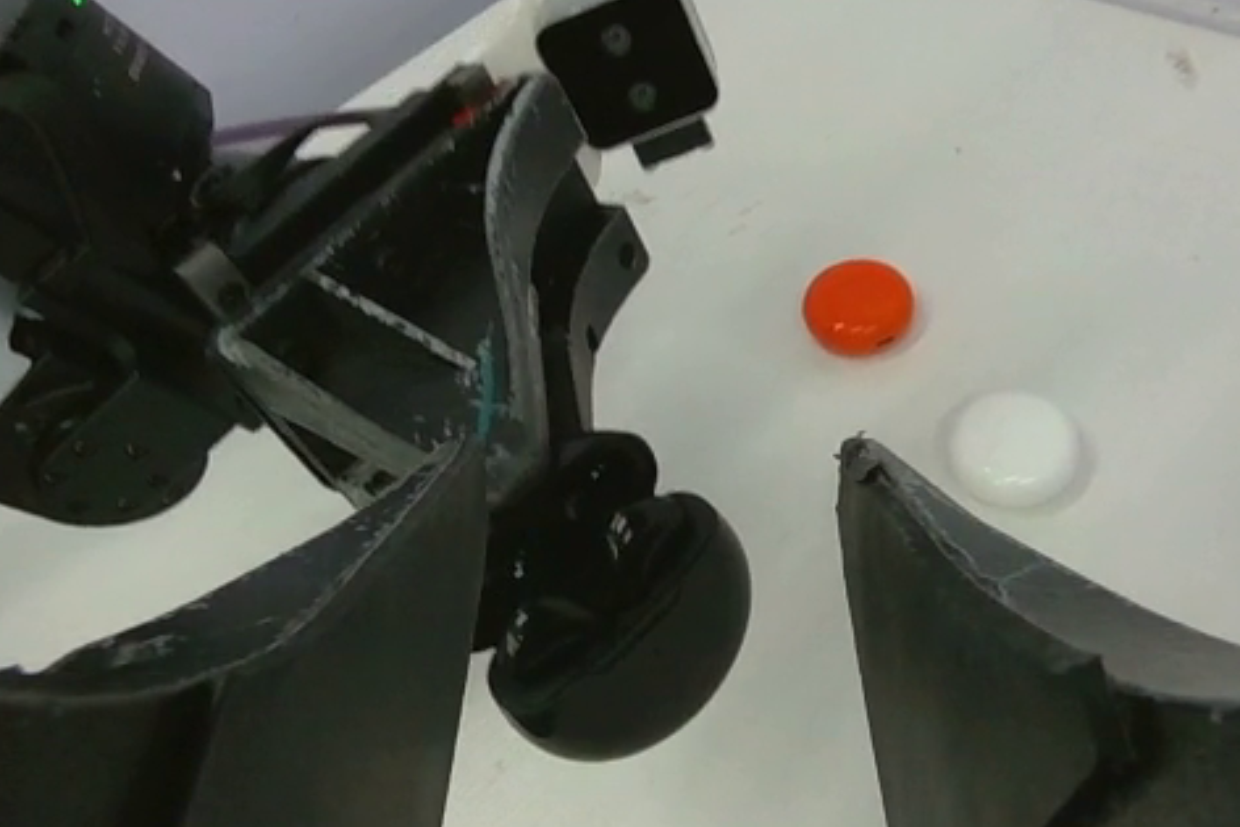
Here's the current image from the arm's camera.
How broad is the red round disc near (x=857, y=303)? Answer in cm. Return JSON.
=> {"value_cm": 5}
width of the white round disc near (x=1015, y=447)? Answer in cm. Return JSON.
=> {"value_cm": 5}
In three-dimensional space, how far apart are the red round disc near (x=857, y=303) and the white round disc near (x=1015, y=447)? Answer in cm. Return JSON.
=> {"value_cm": 10}
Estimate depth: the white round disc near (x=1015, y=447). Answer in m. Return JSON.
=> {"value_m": 0.39}
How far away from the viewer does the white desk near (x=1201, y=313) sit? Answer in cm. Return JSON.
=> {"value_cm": 43}
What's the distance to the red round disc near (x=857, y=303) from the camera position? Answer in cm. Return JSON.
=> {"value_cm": 45}
